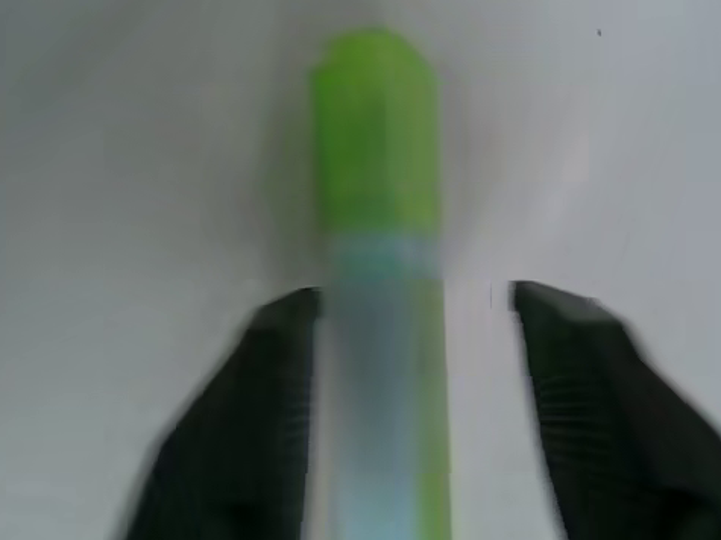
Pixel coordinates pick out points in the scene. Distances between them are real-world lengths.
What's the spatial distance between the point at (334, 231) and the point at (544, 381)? 3.9 cm.
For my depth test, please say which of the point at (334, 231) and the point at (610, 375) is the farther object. The point at (334, 231).
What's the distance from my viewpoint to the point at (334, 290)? 9.9 cm.
